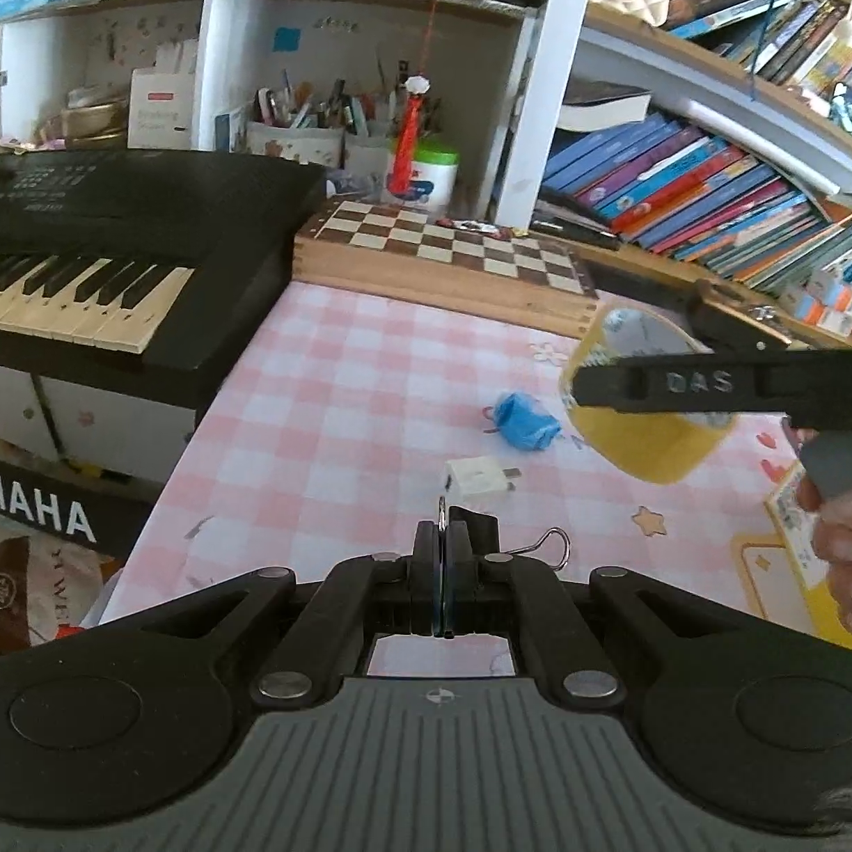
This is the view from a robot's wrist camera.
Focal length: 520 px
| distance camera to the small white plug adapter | 28.5 cm. |
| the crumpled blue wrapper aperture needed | 4.6 cm. |
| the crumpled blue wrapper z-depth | 34.0 cm. |
